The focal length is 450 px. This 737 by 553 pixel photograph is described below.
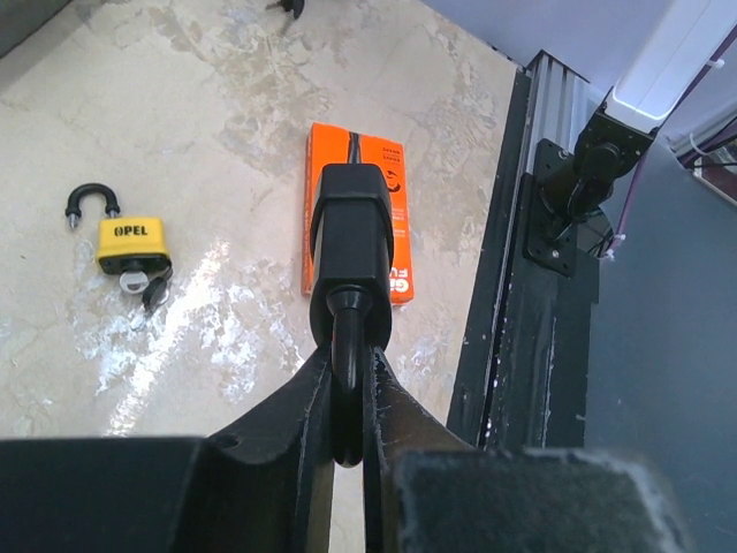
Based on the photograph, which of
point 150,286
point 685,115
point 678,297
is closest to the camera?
point 150,286

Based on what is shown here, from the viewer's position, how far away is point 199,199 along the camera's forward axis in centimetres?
38.8

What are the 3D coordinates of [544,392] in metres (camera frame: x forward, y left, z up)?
(0.452, -0.170, -0.113)

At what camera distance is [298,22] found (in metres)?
0.518

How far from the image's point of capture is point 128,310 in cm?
33.3

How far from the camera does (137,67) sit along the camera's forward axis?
0.411 metres

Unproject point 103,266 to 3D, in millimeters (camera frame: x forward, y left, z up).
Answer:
(321, 197, 10)

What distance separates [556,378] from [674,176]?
18.45 inches

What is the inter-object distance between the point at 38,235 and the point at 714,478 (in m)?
0.702

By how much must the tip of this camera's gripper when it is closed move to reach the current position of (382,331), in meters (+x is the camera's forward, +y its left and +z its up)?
(-0.017, -0.010, 0.009)

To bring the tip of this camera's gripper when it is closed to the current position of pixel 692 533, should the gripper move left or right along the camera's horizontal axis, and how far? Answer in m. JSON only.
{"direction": "right", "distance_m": 0.030}

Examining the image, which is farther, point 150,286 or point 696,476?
point 696,476

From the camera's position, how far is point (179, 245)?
1.201ft

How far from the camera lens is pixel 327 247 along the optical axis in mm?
128

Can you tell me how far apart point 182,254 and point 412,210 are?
23.5 centimetres

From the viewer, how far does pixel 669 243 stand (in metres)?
0.638

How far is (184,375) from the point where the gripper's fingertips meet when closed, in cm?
23.2

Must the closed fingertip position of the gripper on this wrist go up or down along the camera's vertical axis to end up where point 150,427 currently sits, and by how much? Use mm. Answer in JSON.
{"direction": "down", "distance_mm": 79}

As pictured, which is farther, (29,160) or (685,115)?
(685,115)

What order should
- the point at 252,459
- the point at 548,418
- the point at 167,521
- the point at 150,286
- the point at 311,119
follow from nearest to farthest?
1. the point at 167,521
2. the point at 252,459
3. the point at 150,286
4. the point at 548,418
5. the point at 311,119

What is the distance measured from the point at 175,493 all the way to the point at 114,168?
1.317 ft

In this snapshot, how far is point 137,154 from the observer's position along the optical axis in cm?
38.0

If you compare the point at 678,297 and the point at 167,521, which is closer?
the point at 167,521

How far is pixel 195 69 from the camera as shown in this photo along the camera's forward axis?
436 millimetres

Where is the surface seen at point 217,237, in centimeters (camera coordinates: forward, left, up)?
(38.1, 13.5, 3.6)

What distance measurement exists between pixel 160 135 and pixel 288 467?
40.4cm

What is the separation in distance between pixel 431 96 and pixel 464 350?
1.064 ft
